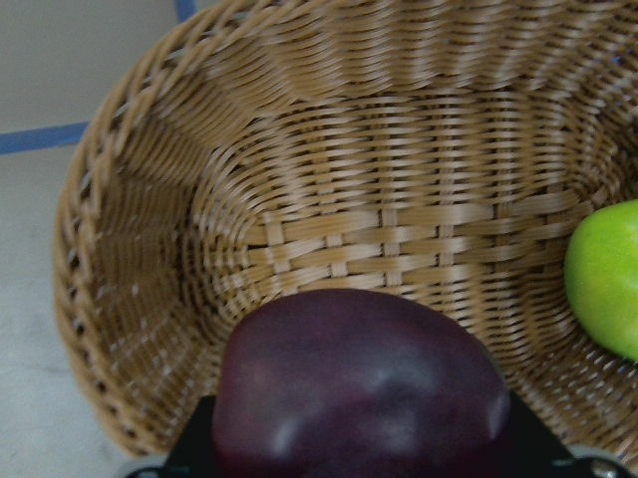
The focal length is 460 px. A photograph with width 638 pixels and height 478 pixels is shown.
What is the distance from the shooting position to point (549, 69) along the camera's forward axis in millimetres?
236

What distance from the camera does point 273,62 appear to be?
0.198m

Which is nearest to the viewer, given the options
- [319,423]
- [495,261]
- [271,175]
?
[319,423]

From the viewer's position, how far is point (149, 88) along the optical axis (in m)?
0.171

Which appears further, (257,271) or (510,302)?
(510,302)

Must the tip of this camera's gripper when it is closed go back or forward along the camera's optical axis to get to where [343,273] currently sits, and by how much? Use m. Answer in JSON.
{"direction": "forward", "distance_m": 0.090}

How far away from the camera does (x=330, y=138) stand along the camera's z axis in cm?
23.7

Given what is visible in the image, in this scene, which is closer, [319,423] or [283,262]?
[319,423]

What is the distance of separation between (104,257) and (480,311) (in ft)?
0.653

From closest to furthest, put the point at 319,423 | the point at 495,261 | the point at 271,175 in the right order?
the point at 319,423 < the point at 271,175 < the point at 495,261

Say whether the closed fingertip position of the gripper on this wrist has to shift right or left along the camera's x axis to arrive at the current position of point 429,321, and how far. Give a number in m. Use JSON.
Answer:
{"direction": "right", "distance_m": 0.019}

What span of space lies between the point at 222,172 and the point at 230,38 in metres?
0.074

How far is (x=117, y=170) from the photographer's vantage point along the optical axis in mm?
180

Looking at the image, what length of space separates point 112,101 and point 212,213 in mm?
79

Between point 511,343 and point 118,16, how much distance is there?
27.4 cm

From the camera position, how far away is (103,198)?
0.180m

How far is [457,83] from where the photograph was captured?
0.786 ft

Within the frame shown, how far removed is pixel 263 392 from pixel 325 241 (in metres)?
0.134

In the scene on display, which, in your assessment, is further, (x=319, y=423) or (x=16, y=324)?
(x=16, y=324)

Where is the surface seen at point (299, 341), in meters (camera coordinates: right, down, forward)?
(-0.006, 0.027, 0.124)

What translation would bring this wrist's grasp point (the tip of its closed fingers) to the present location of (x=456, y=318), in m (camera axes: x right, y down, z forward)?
(0.065, -0.013, 0.104)

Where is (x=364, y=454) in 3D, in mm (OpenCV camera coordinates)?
(11, 54, 116)

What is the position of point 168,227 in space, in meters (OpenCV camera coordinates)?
(-0.075, -0.006, 0.228)

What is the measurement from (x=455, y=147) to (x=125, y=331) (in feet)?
0.614

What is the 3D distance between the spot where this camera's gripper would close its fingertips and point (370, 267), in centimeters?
10.2

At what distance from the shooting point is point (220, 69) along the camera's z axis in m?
0.186

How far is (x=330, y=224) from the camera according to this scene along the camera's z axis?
24.4cm
